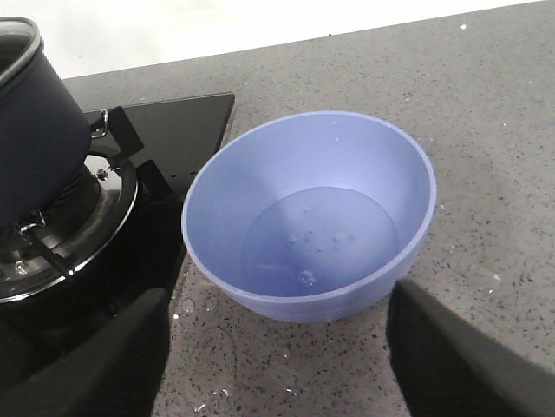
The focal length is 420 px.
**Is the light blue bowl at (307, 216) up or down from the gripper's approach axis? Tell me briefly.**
You'd move down.

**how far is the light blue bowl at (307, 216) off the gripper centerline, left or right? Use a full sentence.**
Compared with the fingertips, the light blue bowl sits off to the side by 2.2 centimeters to the right.

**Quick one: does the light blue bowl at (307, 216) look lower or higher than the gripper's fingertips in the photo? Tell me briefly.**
In the photo, the light blue bowl at (307, 216) appears higher than the gripper's fingertips.

